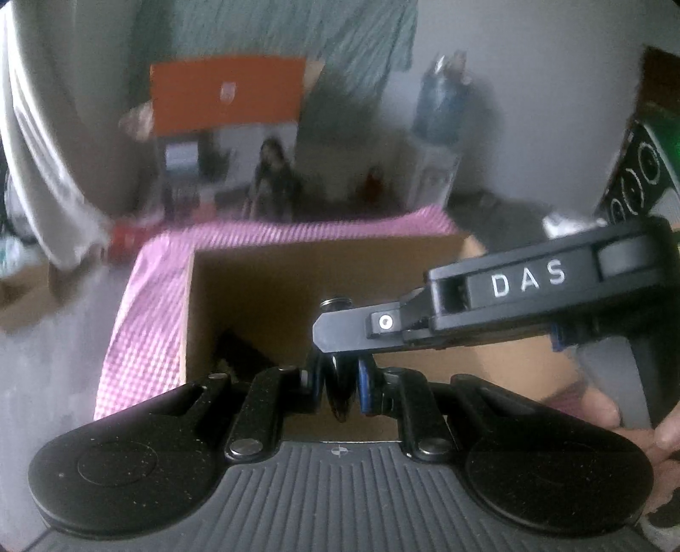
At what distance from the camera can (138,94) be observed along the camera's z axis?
1.081 meters

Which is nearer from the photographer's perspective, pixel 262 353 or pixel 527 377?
pixel 527 377

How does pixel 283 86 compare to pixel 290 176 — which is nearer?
pixel 283 86

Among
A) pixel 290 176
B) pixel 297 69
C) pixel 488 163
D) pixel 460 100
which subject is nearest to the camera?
pixel 297 69

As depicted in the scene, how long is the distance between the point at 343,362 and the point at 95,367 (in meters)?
0.939

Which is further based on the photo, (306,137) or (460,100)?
(306,137)

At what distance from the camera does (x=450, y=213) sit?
1.681 m

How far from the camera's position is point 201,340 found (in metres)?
0.240

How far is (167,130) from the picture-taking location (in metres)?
0.710

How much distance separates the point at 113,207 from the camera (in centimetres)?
95.3

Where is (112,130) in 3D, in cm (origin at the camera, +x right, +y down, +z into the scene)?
(-90.7, -58.3, 91.1)

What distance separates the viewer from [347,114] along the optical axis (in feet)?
4.751

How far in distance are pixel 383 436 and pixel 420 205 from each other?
1521 mm

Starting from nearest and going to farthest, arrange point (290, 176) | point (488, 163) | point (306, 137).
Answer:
point (290, 176)
point (306, 137)
point (488, 163)

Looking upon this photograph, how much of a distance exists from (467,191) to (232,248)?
189.8cm

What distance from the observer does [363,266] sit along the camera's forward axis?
0.339m

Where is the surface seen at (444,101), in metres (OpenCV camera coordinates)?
(0.481, -0.835, 1.285)

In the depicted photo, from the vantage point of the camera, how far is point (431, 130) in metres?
1.404

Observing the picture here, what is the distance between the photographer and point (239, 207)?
97.2cm

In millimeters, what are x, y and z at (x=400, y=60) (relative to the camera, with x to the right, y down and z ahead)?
(289, -1089, 1300)

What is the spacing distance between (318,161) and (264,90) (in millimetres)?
836

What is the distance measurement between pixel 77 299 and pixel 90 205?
0.336 m

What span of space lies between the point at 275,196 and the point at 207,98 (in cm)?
39.6
